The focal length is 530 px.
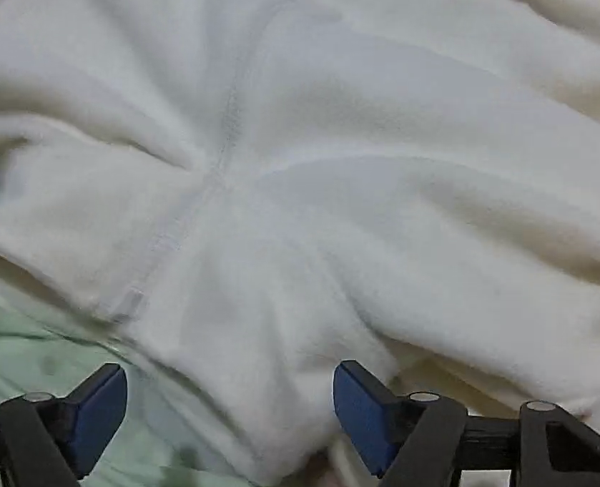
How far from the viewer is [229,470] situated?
0.625 feet

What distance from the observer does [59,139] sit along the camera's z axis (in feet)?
0.813

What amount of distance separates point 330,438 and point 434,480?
11.8 cm

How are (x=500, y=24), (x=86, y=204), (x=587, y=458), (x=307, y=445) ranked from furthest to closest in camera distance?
(x=500, y=24)
(x=86, y=204)
(x=307, y=445)
(x=587, y=458)

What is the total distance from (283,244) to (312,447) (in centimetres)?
7.7

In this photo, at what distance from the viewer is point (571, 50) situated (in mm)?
255

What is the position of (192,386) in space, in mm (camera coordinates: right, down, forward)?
(-39, 53, 192)

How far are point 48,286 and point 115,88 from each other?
4.68 inches

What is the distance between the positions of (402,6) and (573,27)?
0.335ft

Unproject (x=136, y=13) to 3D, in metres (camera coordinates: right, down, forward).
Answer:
(-0.096, -0.143, 0.297)

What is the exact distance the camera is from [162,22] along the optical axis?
29.2 centimetres

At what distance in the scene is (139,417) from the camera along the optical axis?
0.205 m

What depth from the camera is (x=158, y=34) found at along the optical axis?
0.946 feet

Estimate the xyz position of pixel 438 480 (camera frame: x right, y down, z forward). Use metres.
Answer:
(0.021, 0.033, 0.070)

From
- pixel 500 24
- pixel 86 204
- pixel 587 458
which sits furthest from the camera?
pixel 500 24

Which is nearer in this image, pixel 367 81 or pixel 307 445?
pixel 307 445

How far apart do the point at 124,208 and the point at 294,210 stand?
73 millimetres

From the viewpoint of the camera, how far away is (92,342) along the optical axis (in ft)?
0.704

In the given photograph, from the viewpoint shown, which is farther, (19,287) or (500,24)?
(500,24)

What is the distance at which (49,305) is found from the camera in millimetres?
218

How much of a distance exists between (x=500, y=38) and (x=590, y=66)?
0.174 ft

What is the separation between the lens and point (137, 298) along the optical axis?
205mm

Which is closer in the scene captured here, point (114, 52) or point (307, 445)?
point (307, 445)
